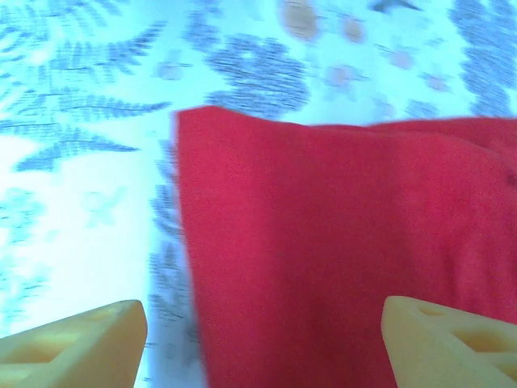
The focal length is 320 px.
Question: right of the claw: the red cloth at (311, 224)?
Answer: yes

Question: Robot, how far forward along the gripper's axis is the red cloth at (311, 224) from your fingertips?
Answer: That'd be 2.5 inches.

